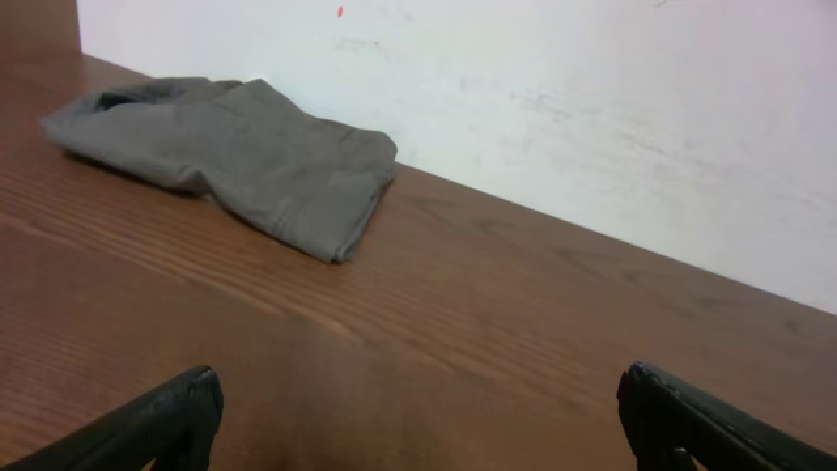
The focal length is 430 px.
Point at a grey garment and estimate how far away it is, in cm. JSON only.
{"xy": [216, 138], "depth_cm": 42.7}
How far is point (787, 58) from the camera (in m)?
0.481
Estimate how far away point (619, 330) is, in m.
0.436
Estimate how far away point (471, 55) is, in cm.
52.6
